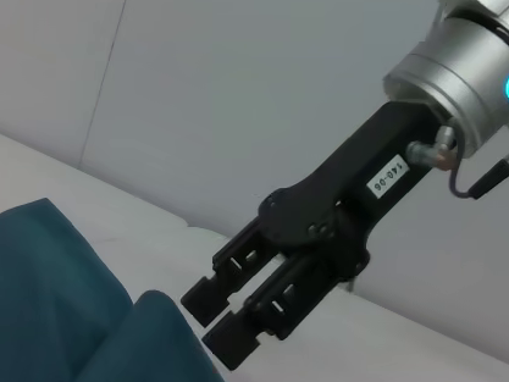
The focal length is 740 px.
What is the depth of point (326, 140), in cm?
80.8
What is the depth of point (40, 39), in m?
1.007
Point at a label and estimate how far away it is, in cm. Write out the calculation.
Location: (392, 172)
Endpoints: (373, 192), (404, 161)
Size in pixels = sqrt((404 - 373)**2 + (192 - 161)**2) = 44 px
True size ~ 2.5 cm
Depth = focal length * true size / size in pixels = 740 * 2.5 / 44 = 42.0 cm
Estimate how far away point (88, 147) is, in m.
0.963
